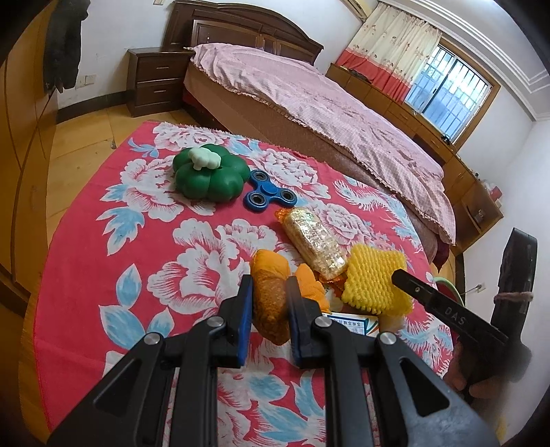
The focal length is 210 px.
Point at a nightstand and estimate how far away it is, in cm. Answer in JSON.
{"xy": [155, 87], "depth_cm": 109.3}
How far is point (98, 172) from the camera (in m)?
0.19
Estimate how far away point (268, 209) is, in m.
0.26
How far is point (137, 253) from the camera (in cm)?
16.1
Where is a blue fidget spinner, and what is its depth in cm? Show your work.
Location: (266, 193)
Opposite edges: (254, 190), (296, 201)
Size in pixels = sqrt((296 - 254)**2 + (201 - 190)**2) = 43 px
Actual size ~ 5.7 cm
Distance = focal length * actual size / size in pixels = 210 * 5.7 / 43 = 27.8 cm
